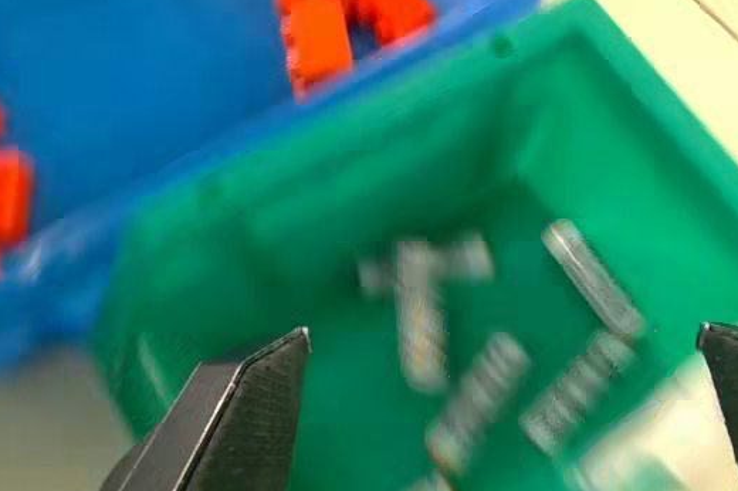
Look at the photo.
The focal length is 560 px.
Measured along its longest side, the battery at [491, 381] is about 2 inches.
